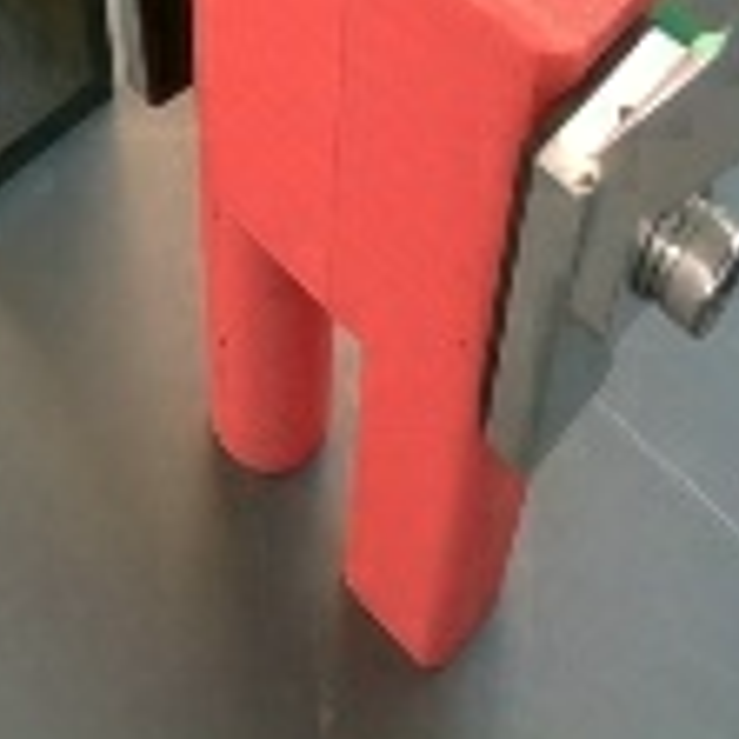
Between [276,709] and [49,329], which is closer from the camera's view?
[276,709]

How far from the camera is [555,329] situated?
0.388 feet

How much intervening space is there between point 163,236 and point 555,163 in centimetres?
13.5

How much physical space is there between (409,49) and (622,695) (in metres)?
0.104

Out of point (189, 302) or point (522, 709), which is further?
point (189, 302)

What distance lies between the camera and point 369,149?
0.128 meters

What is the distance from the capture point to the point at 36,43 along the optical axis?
0.791 feet

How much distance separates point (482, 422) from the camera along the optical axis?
0.461 ft

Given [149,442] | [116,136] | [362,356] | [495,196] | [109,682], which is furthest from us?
[116,136]

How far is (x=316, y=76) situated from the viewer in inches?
5.09

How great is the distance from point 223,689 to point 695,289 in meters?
0.101

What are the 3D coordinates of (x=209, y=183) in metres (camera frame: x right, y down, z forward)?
(-0.024, -0.021, 0.157)

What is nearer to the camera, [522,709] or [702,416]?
[522,709]

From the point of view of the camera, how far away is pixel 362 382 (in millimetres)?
152

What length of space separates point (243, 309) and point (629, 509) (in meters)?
0.082

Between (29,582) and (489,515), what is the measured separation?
0.084 m

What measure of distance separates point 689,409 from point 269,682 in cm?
9.6

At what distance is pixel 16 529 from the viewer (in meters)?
0.188

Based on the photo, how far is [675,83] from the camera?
0.103 metres

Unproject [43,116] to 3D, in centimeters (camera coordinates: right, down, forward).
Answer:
(-7.3, -4.3, 23.0)

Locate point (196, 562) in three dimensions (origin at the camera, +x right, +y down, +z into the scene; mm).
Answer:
(-32, 27, 188)

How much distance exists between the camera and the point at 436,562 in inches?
6.35

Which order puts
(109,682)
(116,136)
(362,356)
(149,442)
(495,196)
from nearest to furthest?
(495,196)
(362,356)
(109,682)
(149,442)
(116,136)
